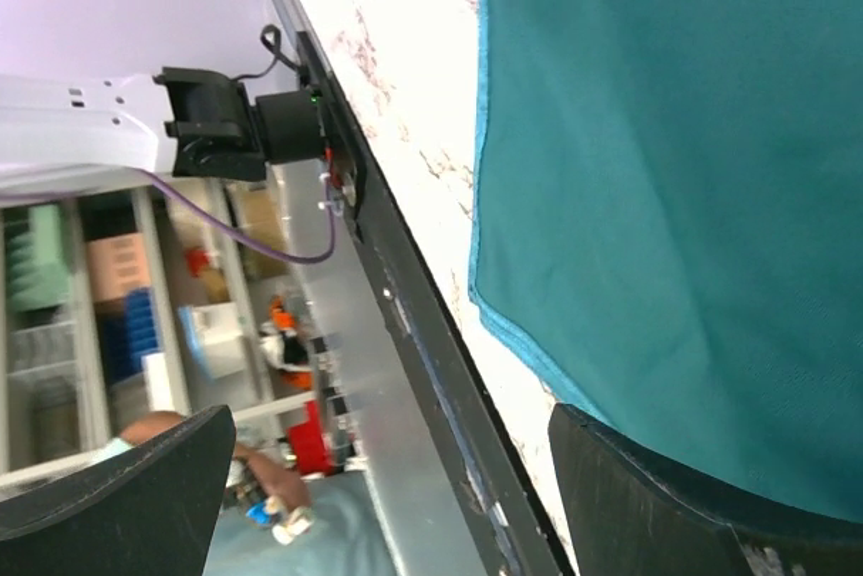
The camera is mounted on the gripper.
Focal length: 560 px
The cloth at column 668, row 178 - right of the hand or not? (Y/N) Y
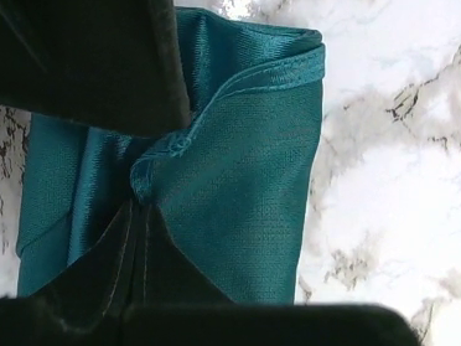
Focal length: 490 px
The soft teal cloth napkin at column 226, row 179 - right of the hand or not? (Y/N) Y
